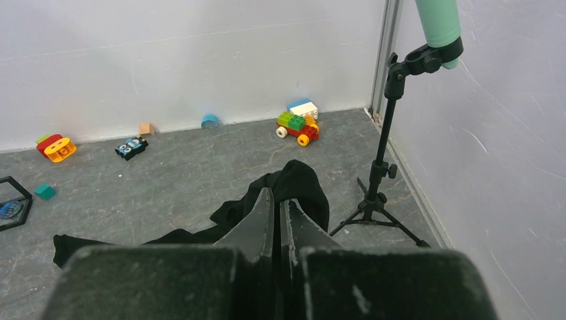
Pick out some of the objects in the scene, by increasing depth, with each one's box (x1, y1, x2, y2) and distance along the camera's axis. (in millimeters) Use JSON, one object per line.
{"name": "black tripod stand", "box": [330, 37, 463, 247], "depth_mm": 302}
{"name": "black hexagonal frame", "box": [0, 176, 32, 231], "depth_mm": 641}
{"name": "teal cube", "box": [34, 183, 56, 201], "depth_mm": 641}
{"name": "red yellow toy", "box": [276, 112, 319, 147], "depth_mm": 699}
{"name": "teal cube", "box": [288, 115, 306, 131], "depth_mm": 699}
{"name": "blue toy car", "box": [115, 136, 148, 161], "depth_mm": 729}
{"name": "red yellow toy", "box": [36, 134, 77, 163], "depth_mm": 731}
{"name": "blue white toy block", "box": [290, 102, 318, 119], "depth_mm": 752}
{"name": "wooden block", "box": [139, 123, 156, 135], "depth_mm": 787}

